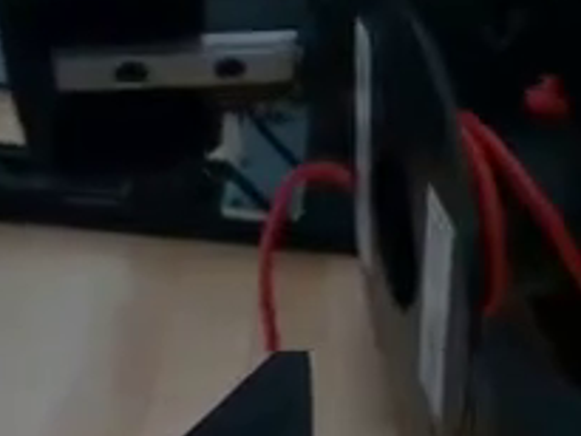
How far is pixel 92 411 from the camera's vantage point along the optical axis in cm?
44.1

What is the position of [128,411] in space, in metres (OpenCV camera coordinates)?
(-0.078, 0.094, 0.443)

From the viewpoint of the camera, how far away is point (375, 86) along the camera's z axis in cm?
16.3

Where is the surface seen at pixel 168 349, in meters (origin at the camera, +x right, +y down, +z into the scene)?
(-0.064, 0.070, 0.487)

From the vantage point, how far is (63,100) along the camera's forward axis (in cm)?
18.7

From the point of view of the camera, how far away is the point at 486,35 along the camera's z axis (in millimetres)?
171

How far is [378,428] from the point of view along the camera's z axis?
447 mm

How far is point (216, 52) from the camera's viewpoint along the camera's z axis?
0.189 metres

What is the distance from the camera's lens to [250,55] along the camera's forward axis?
0.625 feet

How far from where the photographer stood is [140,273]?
54.5 cm

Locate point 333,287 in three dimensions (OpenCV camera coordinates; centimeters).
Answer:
(2.5, 4.1, 54.9)

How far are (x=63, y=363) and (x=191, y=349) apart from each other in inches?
2.59

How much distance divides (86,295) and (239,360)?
0.332 ft

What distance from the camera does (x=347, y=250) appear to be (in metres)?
0.579

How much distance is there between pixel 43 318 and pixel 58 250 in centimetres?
6.9
